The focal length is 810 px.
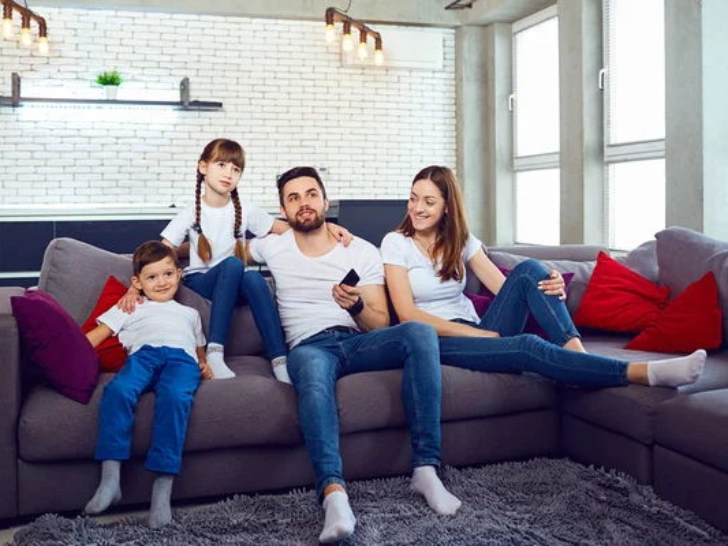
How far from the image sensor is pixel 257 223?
3.61 meters

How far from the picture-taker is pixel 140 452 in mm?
2569

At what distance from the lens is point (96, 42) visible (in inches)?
279

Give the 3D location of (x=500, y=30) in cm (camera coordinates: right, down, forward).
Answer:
(130, -230, 774)

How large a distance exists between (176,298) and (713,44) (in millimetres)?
3419

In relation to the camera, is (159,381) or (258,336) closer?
(159,381)

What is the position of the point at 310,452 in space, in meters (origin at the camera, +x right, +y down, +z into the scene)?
(-0.16, 0.55, 2.49)

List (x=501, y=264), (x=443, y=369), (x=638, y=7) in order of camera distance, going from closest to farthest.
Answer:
(x=443, y=369), (x=501, y=264), (x=638, y=7)

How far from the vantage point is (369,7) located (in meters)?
7.55

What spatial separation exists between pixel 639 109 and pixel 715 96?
102cm

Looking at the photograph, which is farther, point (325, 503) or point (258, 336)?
point (258, 336)

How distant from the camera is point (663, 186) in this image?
18.2ft

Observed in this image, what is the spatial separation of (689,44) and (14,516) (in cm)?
433

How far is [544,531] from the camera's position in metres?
2.35

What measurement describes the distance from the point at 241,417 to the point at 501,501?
2.90 feet

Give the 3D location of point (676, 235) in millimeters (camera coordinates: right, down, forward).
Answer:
(1378, -166, 3606)

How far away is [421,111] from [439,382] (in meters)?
5.69

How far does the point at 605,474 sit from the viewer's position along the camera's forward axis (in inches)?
107

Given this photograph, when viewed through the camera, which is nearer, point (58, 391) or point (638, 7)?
point (58, 391)

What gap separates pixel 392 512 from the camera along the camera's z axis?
2.51 metres

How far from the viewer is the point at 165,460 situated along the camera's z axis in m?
2.45

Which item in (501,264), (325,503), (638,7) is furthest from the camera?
(638,7)

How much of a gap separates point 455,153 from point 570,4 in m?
2.19
